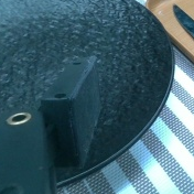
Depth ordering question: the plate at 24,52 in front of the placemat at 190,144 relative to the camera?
No.
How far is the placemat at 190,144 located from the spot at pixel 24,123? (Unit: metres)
Close to 0.144 m.
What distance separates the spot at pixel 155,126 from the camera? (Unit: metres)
Around 0.198 m.
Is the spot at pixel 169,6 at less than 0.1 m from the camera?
No.
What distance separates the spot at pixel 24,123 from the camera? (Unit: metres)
It's about 0.080 m away.
